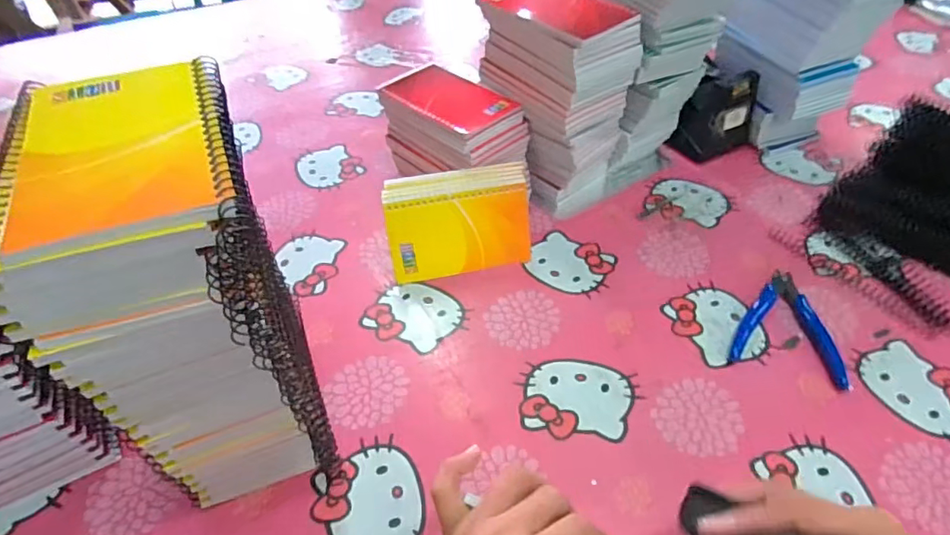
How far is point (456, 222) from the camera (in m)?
0.497
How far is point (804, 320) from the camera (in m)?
0.458
